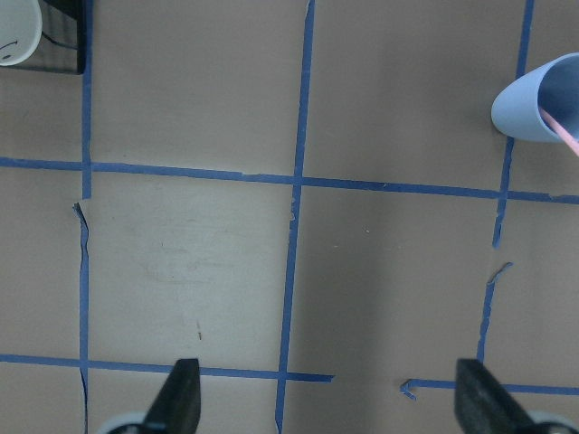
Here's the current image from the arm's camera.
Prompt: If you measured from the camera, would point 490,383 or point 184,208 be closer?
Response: Point 490,383 is nearer the lens.

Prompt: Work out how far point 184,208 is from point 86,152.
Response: Roughly 0.125m in a straight line.

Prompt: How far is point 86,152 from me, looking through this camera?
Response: Somewhere near 0.473m.

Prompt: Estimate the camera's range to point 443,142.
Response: Its depth is about 0.479m.

